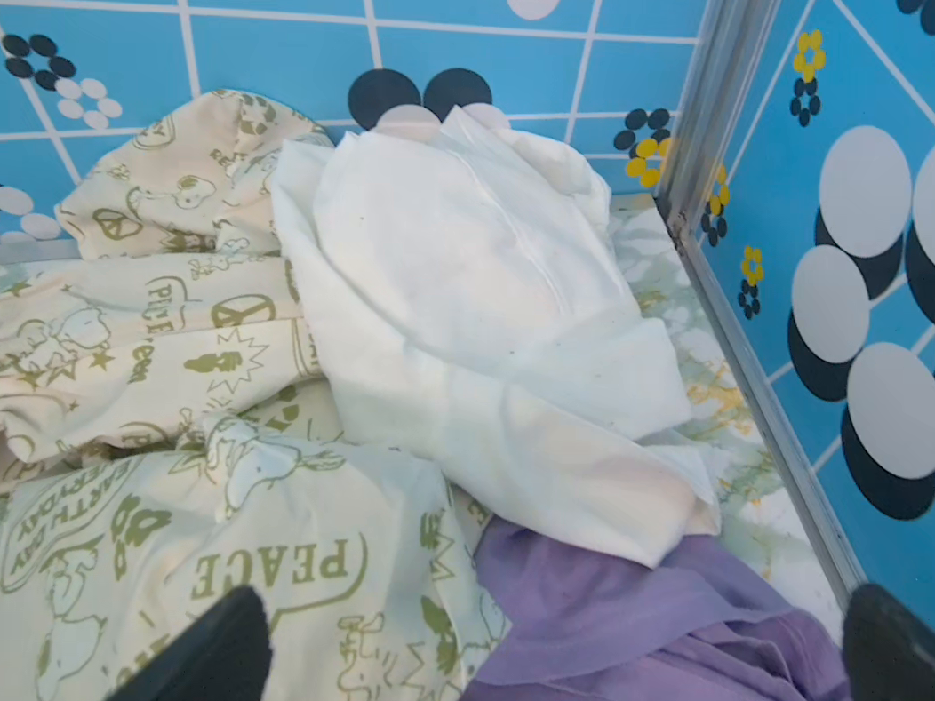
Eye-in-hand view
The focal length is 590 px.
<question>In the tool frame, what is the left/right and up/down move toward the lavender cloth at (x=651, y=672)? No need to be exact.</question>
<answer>right: 5 centimeters, down: 20 centimeters</answer>
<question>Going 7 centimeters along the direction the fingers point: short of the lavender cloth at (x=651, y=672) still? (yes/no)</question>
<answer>yes</answer>
